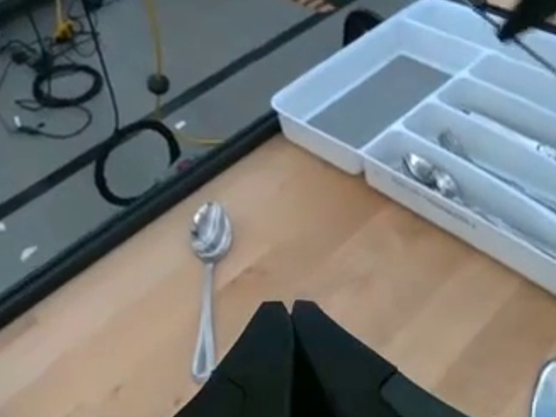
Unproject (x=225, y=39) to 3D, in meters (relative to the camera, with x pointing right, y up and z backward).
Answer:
(-0.233, 0.725, -2.407)

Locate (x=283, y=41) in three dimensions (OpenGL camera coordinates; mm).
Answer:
(15, 698, -2364)

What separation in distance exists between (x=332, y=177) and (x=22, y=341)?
339 millimetres

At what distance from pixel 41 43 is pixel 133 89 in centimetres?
61.6

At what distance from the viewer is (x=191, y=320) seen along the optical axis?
470 mm

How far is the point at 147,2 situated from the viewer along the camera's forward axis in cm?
270.4

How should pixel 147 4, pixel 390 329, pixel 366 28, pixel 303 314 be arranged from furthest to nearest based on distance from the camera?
pixel 147 4
pixel 366 28
pixel 390 329
pixel 303 314

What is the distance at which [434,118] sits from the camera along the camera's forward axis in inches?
22.92

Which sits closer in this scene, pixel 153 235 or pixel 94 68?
pixel 153 235

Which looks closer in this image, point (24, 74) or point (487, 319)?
point (487, 319)

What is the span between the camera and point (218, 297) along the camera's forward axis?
0.49 metres

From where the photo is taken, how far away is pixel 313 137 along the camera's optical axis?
581 millimetres

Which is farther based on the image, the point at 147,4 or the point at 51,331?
the point at 147,4

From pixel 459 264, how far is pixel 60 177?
65.01 inches

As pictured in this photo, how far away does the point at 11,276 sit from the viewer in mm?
1575

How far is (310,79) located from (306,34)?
6.101 feet

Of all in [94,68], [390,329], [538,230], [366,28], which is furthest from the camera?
[94,68]

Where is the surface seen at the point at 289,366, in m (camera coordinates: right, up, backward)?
(0.002, -0.022, -0.077)

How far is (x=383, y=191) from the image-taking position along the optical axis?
55.2cm

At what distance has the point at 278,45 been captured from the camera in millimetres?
2355

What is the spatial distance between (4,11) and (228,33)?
1.12 meters

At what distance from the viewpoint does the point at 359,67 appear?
2.235ft

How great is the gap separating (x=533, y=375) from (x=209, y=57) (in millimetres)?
2107
